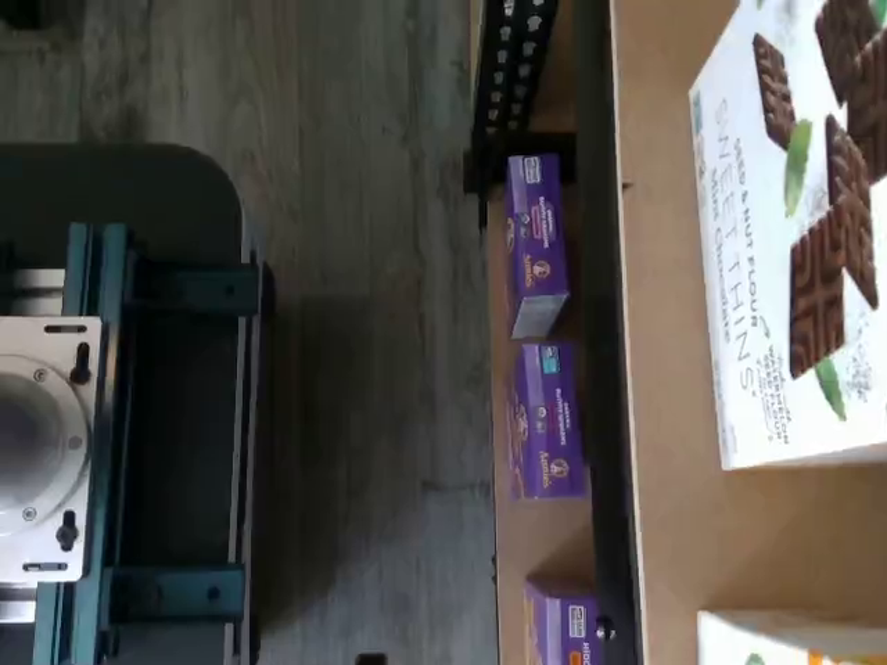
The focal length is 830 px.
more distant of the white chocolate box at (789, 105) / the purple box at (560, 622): The purple box.
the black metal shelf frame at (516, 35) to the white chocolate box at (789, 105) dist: 22 inches.
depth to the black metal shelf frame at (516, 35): 29 inches.
